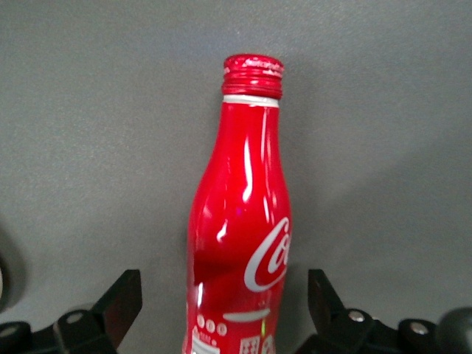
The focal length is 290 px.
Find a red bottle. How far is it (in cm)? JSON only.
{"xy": [240, 221], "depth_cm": 11.4}
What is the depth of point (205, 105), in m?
0.159
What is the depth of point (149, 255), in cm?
17.4
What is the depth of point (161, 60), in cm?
15.6
